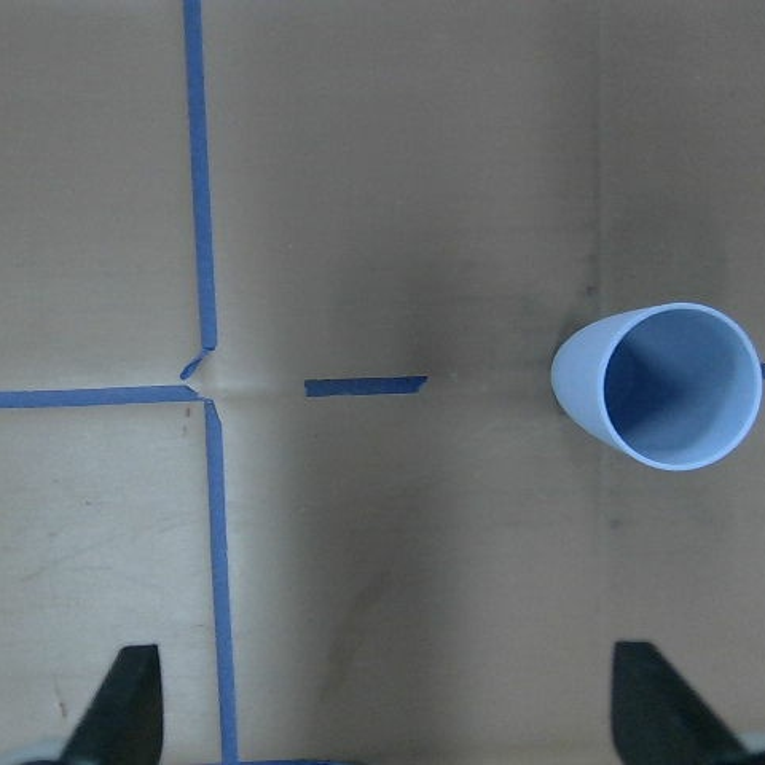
Please say if the cup is on the left or right of the tool.
[1] left
[2] right
2
What distance along the pointing axis separates the jaws from the cup?
[1] 273 mm
[2] 57 mm
[3] 125 mm
[4] 598 mm
1
In the tool frame, what's the up/down move from the current aim to the cup?
[1] 31 mm up
[2] 31 mm down
1
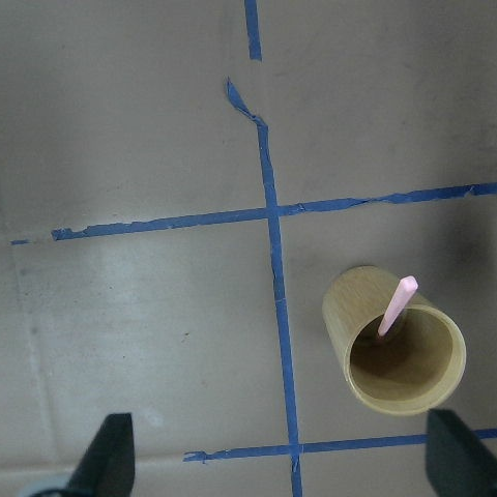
Please say if the cup is on the left or right of the tool.
[1] right
[2] left
1
What distance along the pointing axis separates the jaws from the cup?
[1] 86 mm
[2] 137 mm
[3] 218 mm
3
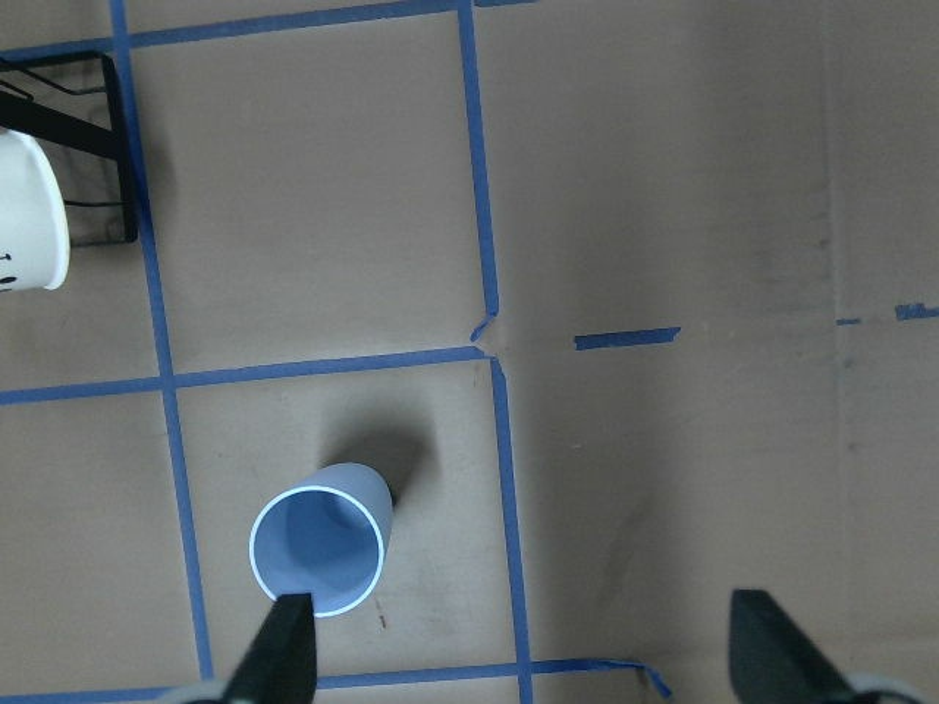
Please say if the cup @ (x=34, y=226) is on the left or right of the tool.
[1] right
[2] left
2
What distance along the pointing axis separates the jaws from the cup @ (x=34, y=226)?
[1] 226 mm
[2] 330 mm
[3] 106 mm
[4] 155 mm
1
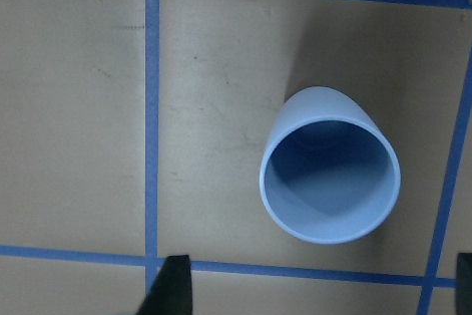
Please say if the cup is on the left or right of the tool.
[1] right
[2] left
1
What distance along the pointing axis separates the jaws from the cup?
[1] 172 mm
[2] 102 mm
1
